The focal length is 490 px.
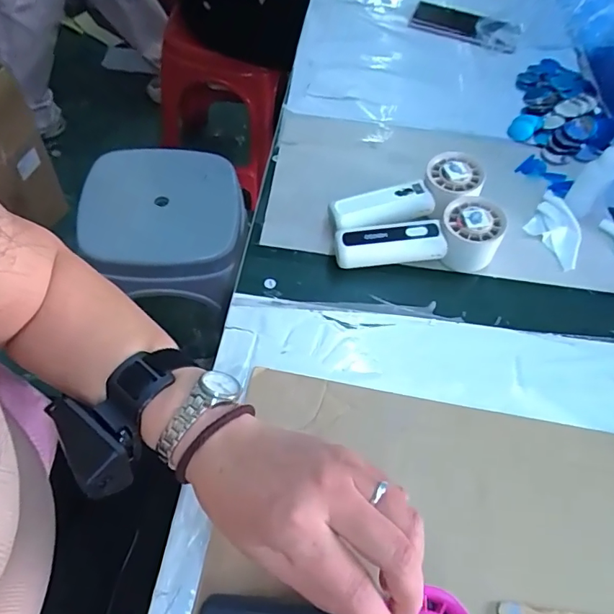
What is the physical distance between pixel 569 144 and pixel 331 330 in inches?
15.97

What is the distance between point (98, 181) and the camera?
0.871 m

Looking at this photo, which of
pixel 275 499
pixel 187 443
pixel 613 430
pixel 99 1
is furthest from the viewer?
pixel 99 1

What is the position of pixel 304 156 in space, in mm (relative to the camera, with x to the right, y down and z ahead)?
(-3, -174, 568)

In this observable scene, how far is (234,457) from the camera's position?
279 mm

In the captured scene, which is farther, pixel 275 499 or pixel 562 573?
pixel 562 573

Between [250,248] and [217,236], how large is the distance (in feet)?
1.215

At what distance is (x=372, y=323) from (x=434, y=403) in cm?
9.1

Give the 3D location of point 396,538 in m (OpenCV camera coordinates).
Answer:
(0.045, 0.117, 0.246)

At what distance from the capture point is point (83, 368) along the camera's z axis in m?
0.326

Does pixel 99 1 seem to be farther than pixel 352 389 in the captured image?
Yes

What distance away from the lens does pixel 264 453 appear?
0.280 m

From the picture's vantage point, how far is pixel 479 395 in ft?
1.364

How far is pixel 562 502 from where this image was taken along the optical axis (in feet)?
1.222

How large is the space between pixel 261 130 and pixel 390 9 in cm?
70.4

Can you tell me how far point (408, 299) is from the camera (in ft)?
1.521

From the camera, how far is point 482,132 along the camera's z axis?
61.5cm

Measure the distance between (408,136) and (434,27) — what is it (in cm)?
28.6

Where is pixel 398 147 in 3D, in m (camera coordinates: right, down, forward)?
(0.111, -0.192, 0.589)

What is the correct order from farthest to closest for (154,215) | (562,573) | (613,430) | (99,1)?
(99,1)
(154,215)
(613,430)
(562,573)

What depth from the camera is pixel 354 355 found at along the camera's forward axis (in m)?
0.427

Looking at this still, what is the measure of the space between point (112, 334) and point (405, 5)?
734 millimetres

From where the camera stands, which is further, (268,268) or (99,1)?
(99,1)
